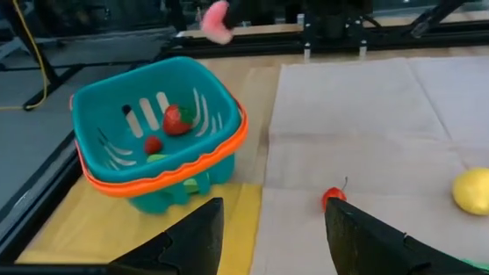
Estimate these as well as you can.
Distance from the claw tips to the strawberry is estimated at 32.2 cm.
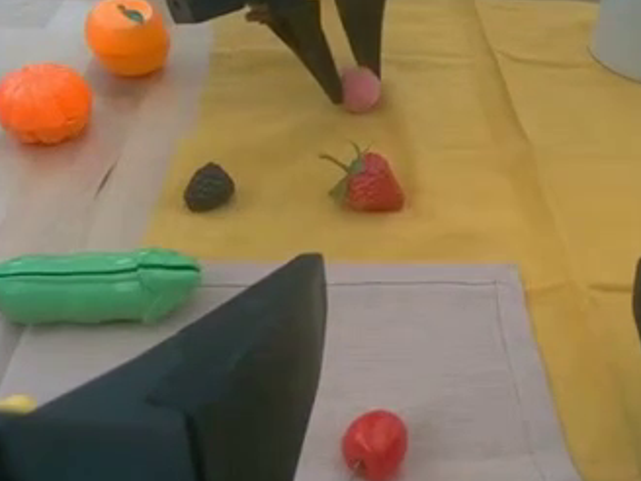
Distance from the claw tips to the dark berry is estimated at 26.3 cm.
